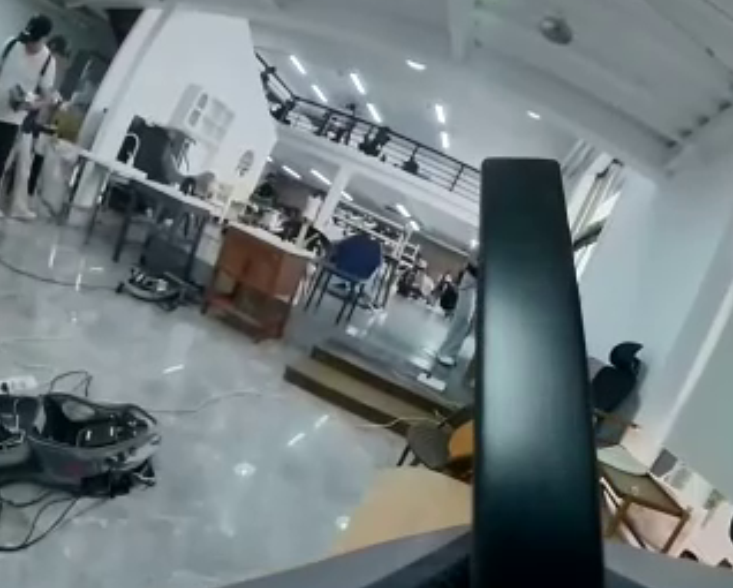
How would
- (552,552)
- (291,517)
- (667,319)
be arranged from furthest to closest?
(667,319), (291,517), (552,552)

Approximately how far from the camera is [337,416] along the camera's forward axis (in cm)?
218.7

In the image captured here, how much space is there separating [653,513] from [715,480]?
30.8cm

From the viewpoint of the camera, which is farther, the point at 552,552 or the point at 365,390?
the point at 365,390

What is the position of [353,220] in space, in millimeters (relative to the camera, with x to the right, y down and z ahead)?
(-230, -1224, 6097)

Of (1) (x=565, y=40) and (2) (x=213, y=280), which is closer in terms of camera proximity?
(1) (x=565, y=40)

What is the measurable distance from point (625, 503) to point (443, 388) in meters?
2.025

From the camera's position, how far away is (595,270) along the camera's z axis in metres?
3.090

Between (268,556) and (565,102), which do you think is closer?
(268,556)

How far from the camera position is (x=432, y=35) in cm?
271.2

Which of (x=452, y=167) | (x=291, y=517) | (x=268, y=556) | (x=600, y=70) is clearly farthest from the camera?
(x=452, y=167)

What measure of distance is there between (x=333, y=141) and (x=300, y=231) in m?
3.456

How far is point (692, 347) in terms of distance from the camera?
1.236 m

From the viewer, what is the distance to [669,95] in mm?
1737

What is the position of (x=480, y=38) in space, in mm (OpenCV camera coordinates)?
(752, -2123, 2522)

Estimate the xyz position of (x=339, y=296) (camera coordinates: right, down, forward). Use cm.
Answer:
(-28.2, 2.2, 389.9)

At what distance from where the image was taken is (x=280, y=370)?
8.440 ft

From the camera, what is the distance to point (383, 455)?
1890 mm

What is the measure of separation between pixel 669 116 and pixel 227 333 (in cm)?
380.9

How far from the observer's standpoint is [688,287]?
1354 millimetres

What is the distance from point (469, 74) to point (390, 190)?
318.1cm

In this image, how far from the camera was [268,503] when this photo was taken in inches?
50.42

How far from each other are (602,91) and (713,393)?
2425 millimetres
